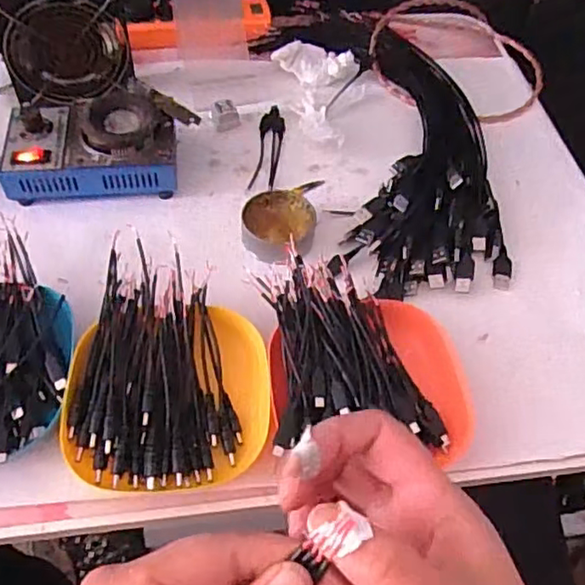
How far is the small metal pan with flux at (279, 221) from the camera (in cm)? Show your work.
Edge pixels: (240, 224), (317, 224)
Real size ≈ 6.7 cm
Apparent size = 317 - 240 = 77 px
Focal length ≈ 610 px
Depth = focal length * real size / apparent size = 610 * 6.7 / 77 = 53.1 cm
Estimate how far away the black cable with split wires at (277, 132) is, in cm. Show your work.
Edge pixels: (266, 112), (251, 189)
Real size ≈ 7.9 cm
Apparent size = sqrt((266 - 251)^2 + (189 - 112)^2) = 78 px
Depth = focal length * real size / apparent size = 610 * 7.9 / 78 = 61.8 cm
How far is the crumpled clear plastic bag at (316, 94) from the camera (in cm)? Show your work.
Edge pixels: (317, 46), (317, 141)
Real size ≈ 10.1 cm
Apparent size = 141 - 46 = 95 px
Depth = focal length * real size / apparent size = 610 * 10.1 / 95 = 64.9 cm
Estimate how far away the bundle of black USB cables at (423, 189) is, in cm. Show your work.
Edge pixels: (383, 30), (442, 288)
Real size ≈ 26.3 cm
Apparent size = sqrt((442 - 383)^2 + (288 - 30)^2) = 265 px
Depth = focal length * real size / apparent size = 610 * 26.3 / 265 = 60.5 cm
